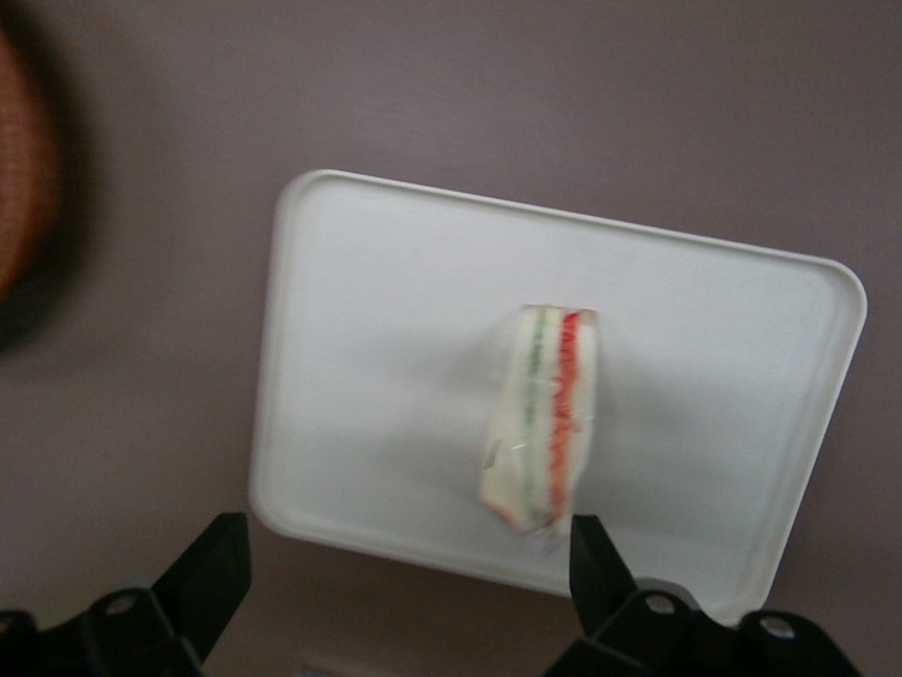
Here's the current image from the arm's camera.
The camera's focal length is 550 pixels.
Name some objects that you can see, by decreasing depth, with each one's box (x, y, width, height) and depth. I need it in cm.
white plastic tray: [251, 172, 616, 450], 36.0 cm
wrapped sandwich: [479, 306, 119, 233], 33.4 cm

